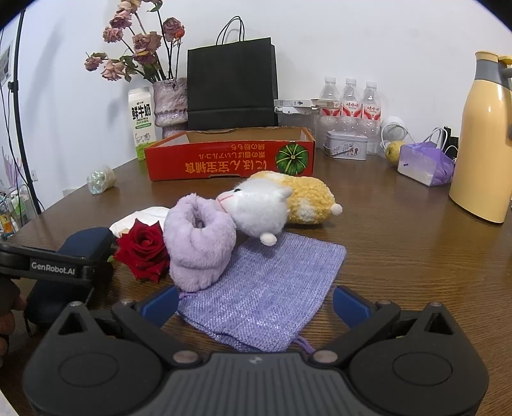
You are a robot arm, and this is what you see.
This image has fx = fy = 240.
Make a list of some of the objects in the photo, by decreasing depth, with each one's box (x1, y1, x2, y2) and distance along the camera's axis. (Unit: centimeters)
1. milk carton: [128, 87, 157, 160], 58.5 cm
2. clear plastic bottle: [319, 77, 341, 102], 58.2 cm
3. clear plastic bottle: [341, 78, 362, 133], 56.5 cm
4. clear plastic bottle: [360, 82, 381, 154], 55.4 cm
5. black paper bag: [188, 38, 278, 130], 55.3 cm
6. clear plastic bottle: [86, 165, 116, 195], 40.6 cm
7. red cardboard box: [145, 127, 315, 181], 40.5 cm
8. purple drawstring pouch: [398, 141, 455, 186], 39.4 cm
9. yellow plush toy: [251, 171, 342, 224], 24.2 cm
10. white plush toy: [217, 178, 293, 246], 19.1 cm
11. red rose: [114, 219, 170, 283], 18.5 cm
12. purple drawstring pouch: [178, 233, 346, 352], 17.3 cm
13. fluffy lavender slipper: [163, 194, 236, 292], 16.4 cm

